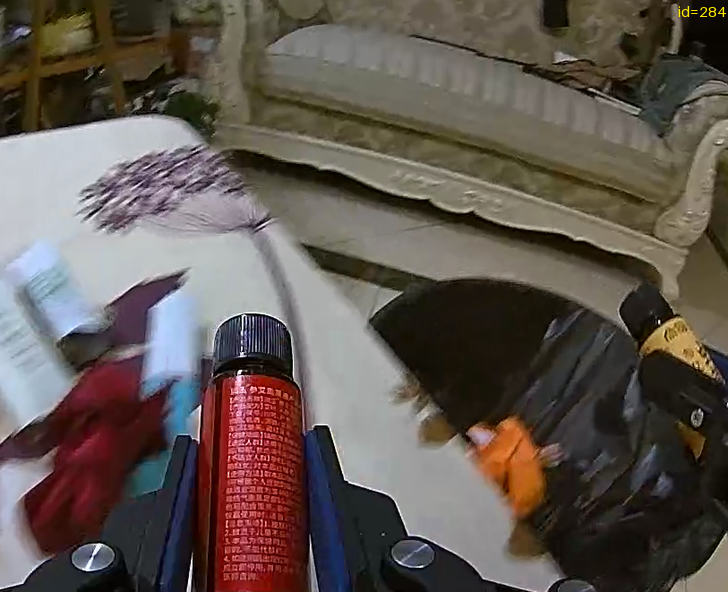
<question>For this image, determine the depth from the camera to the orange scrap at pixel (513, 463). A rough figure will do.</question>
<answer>That's 0.32 m.</answer>
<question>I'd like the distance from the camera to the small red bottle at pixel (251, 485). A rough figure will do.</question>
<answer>I'd estimate 0.10 m.</answer>
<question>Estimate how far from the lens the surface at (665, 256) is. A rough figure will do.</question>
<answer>It's roughly 1.58 m from the lens.</answer>
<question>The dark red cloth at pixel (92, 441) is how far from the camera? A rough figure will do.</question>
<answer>Roughly 0.15 m from the viewpoint.</answer>
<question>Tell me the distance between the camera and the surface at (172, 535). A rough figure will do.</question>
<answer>About 0.08 m from the camera.</answer>
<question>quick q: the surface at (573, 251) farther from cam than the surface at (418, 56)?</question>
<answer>yep</answer>
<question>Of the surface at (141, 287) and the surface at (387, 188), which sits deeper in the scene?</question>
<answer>Probably the surface at (387, 188).</answer>
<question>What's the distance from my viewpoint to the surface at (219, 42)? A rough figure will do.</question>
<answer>It's about 1.49 m away.</answer>
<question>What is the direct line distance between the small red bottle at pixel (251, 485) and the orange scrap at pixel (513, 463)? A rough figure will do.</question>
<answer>Approximately 0.26 m.</answer>
